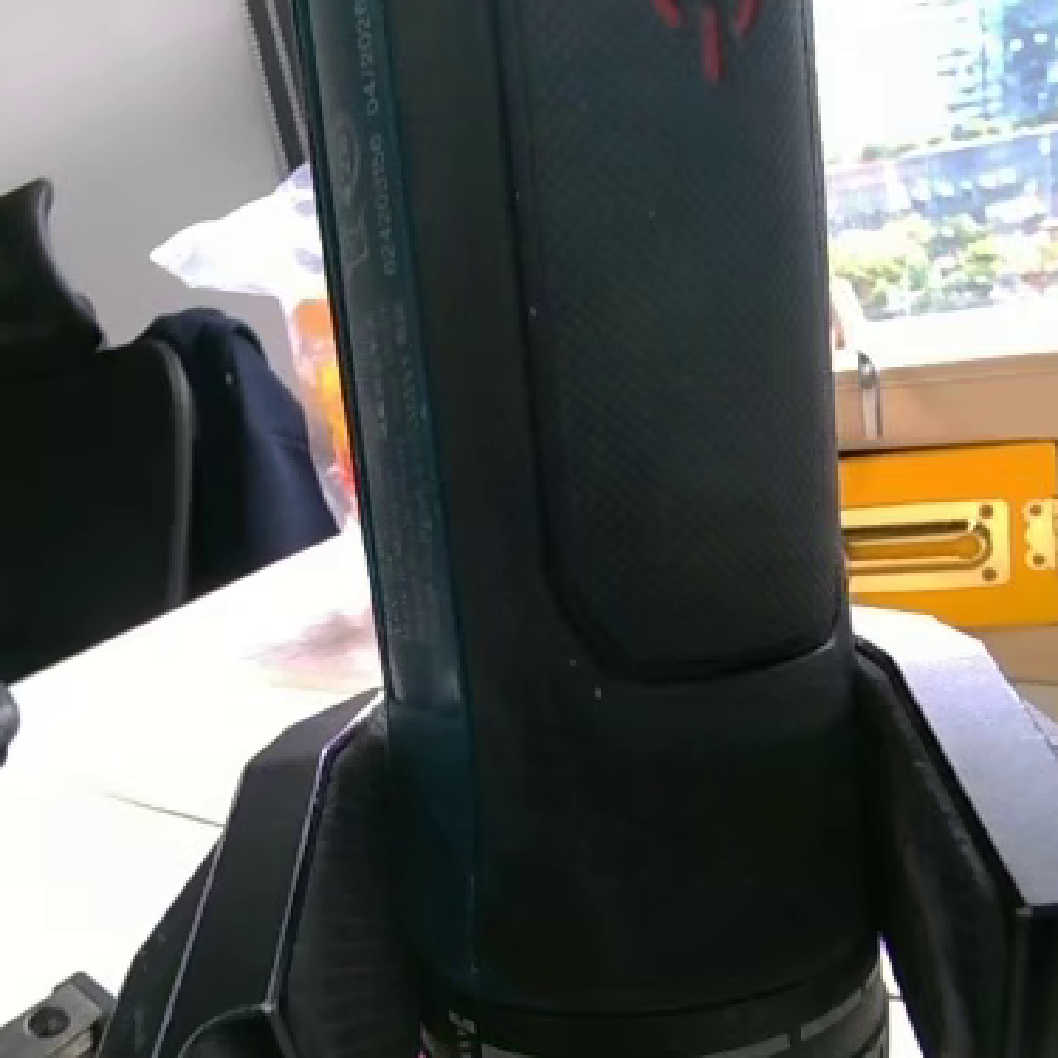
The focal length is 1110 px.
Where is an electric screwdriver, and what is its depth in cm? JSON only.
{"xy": [568, 173], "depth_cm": 6.4}
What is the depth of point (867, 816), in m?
0.08
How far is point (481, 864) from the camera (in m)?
0.08
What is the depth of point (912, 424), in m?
0.41
